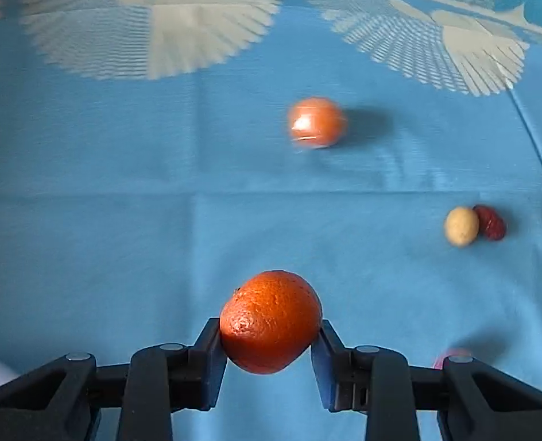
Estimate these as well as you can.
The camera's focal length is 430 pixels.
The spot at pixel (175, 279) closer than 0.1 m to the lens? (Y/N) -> N
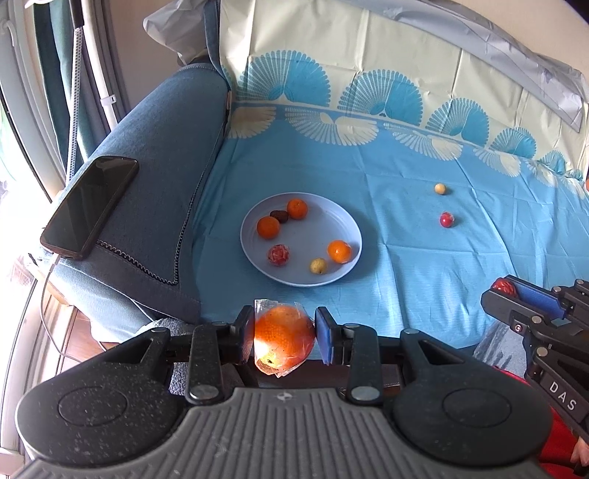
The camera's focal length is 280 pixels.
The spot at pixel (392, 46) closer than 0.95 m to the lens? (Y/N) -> Y
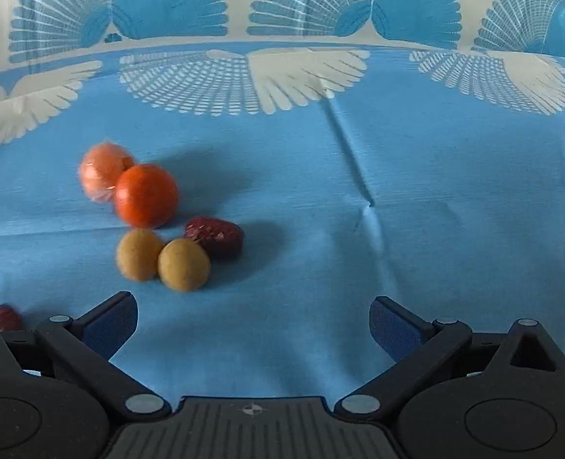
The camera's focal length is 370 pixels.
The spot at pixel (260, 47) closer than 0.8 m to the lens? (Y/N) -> Y
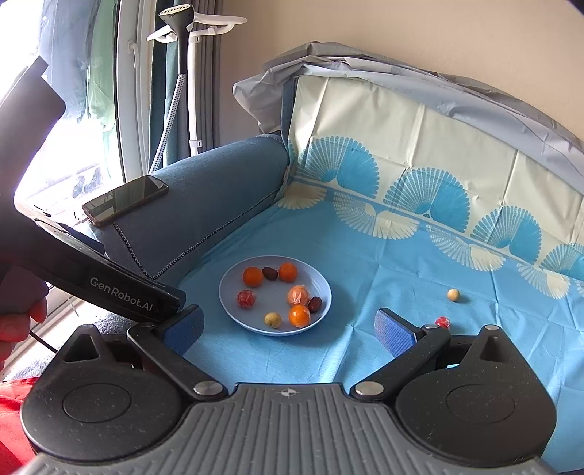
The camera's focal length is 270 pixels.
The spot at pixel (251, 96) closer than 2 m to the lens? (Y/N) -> Y
